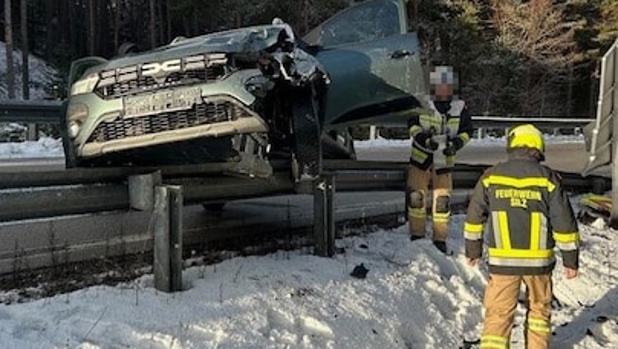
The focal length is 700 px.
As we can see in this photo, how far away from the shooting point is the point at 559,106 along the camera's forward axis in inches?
1592

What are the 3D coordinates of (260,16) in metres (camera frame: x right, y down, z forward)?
(-1.96, -6.45, 28.10)

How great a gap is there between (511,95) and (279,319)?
33.8 meters

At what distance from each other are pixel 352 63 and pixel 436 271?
1956 millimetres

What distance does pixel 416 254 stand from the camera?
5802mm

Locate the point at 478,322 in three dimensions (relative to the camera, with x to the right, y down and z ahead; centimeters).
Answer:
(114, 100, 479)

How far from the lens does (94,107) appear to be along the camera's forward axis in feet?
15.5

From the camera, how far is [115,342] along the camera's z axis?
3.30 metres

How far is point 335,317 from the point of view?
13.6 feet

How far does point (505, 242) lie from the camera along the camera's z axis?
13.2ft

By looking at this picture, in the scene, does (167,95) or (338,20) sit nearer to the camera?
(167,95)

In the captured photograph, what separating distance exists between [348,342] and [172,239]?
45.9 inches

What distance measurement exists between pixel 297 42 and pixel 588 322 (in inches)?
116

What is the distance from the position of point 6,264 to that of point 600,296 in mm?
4335

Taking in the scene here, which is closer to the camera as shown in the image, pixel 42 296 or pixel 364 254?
pixel 42 296

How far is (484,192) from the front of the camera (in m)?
4.12

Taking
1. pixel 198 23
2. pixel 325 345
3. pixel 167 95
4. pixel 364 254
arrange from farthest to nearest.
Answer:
pixel 198 23, pixel 364 254, pixel 167 95, pixel 325 345

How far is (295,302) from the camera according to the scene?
4.23 m

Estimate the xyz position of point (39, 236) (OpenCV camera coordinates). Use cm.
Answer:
(-206, 47, 532)

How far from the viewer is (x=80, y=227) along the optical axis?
5.74 m

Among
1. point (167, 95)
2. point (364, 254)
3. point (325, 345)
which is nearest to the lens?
point (325, 345)

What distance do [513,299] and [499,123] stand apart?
19.5 meters
